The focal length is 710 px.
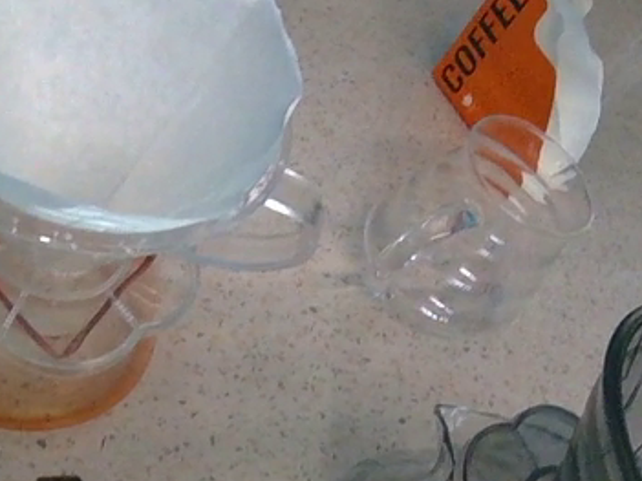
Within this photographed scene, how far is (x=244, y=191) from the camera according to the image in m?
0.163

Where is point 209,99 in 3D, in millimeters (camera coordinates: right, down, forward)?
(-32, -40, 208)

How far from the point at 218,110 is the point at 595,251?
1.301 feet

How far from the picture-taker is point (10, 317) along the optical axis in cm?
21.2

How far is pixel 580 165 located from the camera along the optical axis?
1.915ft

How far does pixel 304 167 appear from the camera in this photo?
443 mm

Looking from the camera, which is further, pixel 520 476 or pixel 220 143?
pixel 520 476

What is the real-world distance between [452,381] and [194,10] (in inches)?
10.21

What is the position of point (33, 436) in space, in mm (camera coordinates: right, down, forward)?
(-117, 80, 279)

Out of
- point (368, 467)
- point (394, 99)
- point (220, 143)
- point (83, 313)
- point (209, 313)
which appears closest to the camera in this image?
point (220, 143)

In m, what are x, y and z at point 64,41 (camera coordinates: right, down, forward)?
(-0.073, -0.056, 0.205)

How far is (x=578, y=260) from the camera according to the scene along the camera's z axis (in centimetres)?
51.0

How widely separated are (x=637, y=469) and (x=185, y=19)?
6.66 inches

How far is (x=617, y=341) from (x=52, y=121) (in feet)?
0.569

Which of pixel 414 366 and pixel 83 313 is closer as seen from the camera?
pixel 83 313

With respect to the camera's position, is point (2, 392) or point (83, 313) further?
point (2, 392)

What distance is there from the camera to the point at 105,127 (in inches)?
8.69

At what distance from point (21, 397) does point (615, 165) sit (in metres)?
0.507

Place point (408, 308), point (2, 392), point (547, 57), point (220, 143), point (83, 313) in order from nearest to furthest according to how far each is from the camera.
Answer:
point (220, 143), point (83, 313), point (2, 392), point (408, 308), point (547, 57)

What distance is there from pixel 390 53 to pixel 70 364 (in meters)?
0.407

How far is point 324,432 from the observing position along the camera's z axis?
0.339 m

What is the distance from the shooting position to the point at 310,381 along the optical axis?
0.353 meters

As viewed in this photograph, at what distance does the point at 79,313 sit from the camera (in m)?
0.222
